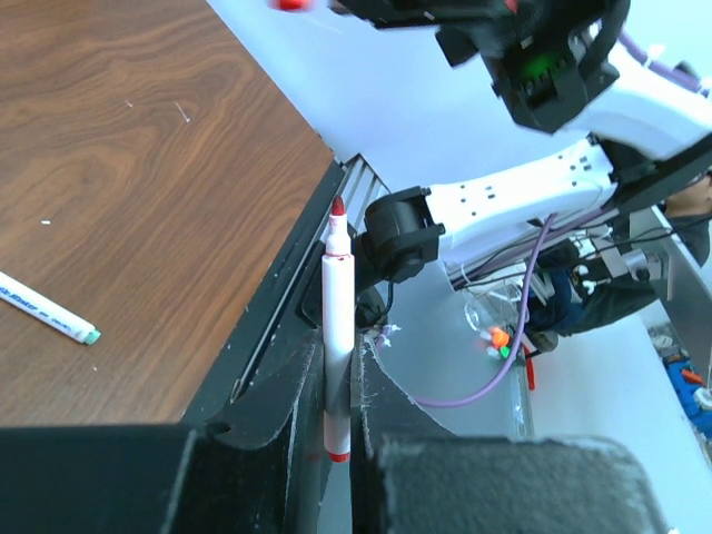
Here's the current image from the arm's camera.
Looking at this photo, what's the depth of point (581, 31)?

24.4 cm

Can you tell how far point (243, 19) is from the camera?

66.6 cm

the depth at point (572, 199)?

45.7 cm

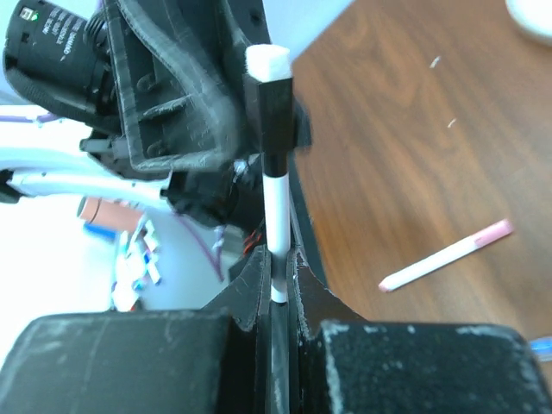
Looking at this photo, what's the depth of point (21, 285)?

205.0 cm

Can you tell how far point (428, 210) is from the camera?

33.2 cm

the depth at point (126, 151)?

27.0 cm

